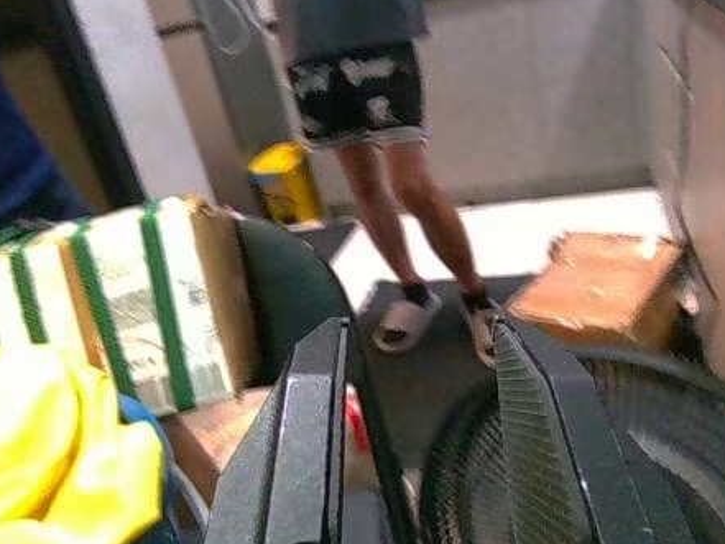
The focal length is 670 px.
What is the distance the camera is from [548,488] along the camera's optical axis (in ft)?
0.263

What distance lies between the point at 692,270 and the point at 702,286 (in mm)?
83

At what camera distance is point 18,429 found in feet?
1.331

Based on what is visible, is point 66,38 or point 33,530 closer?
point 33,530

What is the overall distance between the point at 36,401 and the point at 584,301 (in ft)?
3.125

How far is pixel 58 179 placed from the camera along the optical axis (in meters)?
0.844

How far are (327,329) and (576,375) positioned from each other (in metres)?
0.035

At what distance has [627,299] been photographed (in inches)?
44.38

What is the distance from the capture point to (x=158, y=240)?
0.503 metres

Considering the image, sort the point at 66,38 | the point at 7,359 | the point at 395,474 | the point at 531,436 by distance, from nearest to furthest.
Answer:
1. the point at 531,436
2. the point at 7,359
3. the point at 395,474
4. the point at 66,38

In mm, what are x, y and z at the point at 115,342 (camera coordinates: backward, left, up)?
(-509, 188, -54)

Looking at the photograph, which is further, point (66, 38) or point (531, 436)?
point (66, 38)

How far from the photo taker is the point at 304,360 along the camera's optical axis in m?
0.090

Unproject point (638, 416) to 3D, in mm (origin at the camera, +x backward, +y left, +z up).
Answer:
(-519, -212, -111)

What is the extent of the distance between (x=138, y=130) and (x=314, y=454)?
1.167 meters

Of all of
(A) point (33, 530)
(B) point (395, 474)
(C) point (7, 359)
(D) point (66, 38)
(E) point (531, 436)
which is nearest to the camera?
(E) point (531, 436)

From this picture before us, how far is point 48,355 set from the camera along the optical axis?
462 millimetres

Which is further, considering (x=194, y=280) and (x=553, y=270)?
(x=553, y=270)

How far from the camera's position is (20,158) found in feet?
2.596

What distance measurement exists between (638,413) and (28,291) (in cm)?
47.8

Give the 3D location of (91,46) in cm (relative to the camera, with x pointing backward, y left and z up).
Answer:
(-105.4, 43.6, 36.2)

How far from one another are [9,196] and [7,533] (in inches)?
20.70

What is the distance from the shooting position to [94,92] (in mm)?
1050
